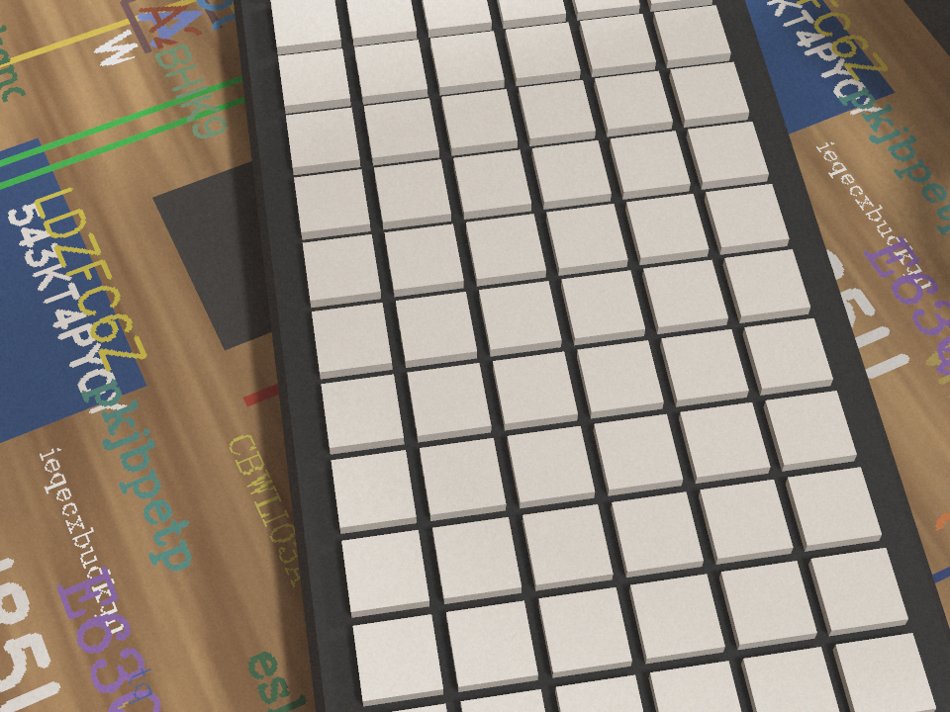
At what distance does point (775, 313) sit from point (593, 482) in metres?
0.059

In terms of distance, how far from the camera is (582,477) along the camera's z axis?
357mm

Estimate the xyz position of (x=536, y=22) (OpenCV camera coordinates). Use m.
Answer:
(0.016, -0.084, 0.426)

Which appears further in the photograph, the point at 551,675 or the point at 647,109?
the point at 647,109

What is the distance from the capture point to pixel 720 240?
0.389 meters

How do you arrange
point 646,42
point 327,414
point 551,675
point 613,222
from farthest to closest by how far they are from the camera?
point 646,42, point 613,222, point 327,414, point 551,675

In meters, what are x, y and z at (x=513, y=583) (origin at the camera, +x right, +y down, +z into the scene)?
(0.008, 0.047, 0.345)

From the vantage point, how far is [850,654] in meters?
0.337

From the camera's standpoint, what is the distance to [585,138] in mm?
408

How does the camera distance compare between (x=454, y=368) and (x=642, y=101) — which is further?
(x=642, y=101)

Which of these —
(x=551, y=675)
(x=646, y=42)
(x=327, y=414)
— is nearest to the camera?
(x=551, y=675)

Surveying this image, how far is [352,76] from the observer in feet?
1.371

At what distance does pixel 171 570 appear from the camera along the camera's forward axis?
364 millimetres

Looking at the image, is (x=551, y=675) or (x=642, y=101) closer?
(x=551, y=675)

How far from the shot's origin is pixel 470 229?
39.0 centimetres

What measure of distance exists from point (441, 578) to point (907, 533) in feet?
0.323

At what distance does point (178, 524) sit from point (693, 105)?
158mm

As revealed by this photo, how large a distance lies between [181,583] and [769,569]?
0.124 meters

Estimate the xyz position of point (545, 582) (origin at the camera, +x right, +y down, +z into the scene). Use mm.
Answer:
(14, 46, 345)

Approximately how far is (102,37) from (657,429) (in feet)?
0.612

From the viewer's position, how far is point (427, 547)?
0.352 metres

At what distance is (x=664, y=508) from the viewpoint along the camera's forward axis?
0.354 metres

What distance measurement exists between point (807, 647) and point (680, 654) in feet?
0.087
